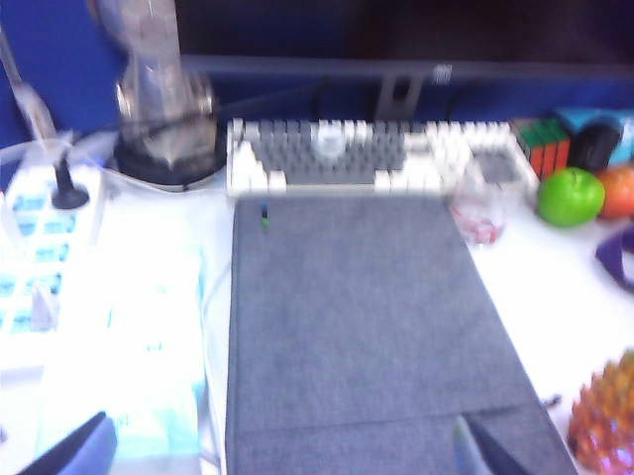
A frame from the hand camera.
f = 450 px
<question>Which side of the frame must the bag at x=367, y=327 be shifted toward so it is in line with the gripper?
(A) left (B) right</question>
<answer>(A)</answer>
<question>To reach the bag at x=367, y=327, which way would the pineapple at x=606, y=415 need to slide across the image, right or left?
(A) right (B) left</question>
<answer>(B)</answer>
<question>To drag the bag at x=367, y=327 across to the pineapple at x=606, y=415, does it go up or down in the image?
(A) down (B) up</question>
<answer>(A)</answer>
